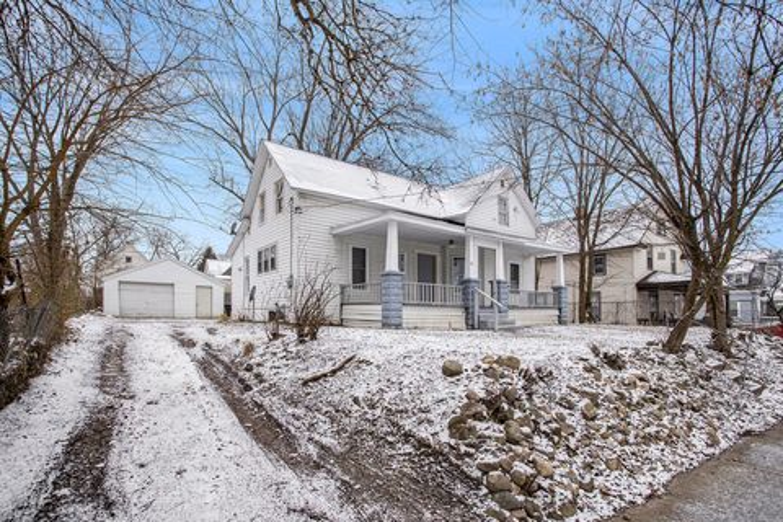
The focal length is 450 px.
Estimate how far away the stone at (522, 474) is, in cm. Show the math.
Endpoints: (511, 468), (534, 481)
True size ≈ 21.2 cm
Size in the image = √((534 − 511)² + (481 − 468)²) = 26 px
Depth = focal length × true size / size in the image = 450 × 21.2 / 26 = 366.9 cm
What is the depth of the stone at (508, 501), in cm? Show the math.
Endpoints: (493, 499), (525, 499)
True size ≈ 24.7 cm
Size in the image = 525 − 493 = 32 px
Depth = focal length × true size / size in the image = 450 × 24.7 / 32 = 347.3 cm
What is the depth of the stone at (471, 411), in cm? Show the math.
Endpoints: (460, 410), (486, 410)
True size ≈ 24.9 cm
Size in the image = 486 − 460 = 26 px
Depth = focal length × true size / size in the image = 450 × 24.9 / 26 = 431.0 cm
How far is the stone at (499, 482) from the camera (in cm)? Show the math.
Endpoints: (485, 484), (514, 484)
True size ≈ 23.0 cm
Size in the image = 514 − 485 = 29 px
Depth = focal length × true size / size in the image = 450 × 23.0 / 29 = 356.9 cm
